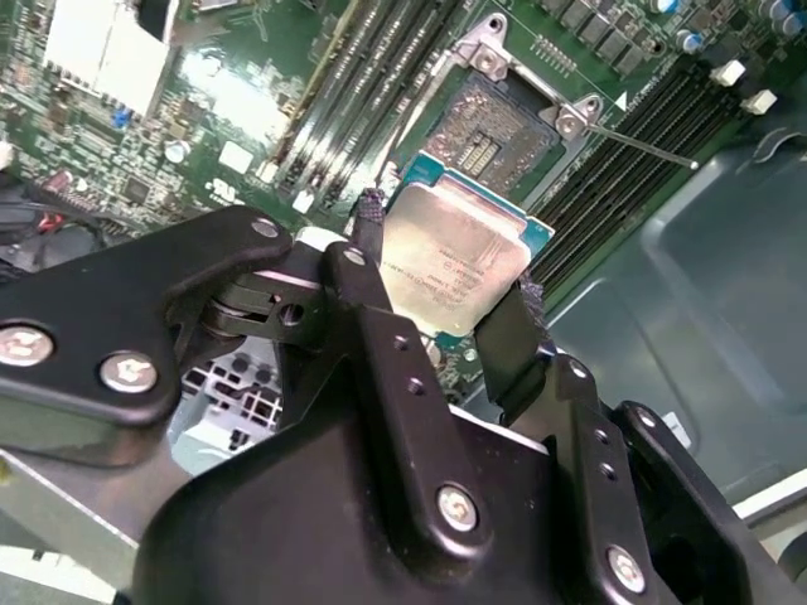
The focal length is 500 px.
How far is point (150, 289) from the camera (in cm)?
7.4
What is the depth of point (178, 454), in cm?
24.5
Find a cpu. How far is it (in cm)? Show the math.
Pixel: (467, 246)
Opposite edges: (385, 215), (504, 290)
Span in pixels = sqrt((504 - 385)**2 + (290 - 215)**2) = 141 px
Physical span ~ 4.2 cm
Distance = focal length * physical span / span in pixels = 500 * 4.2 / 141 = 14.9 cm
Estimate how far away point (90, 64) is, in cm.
21.3
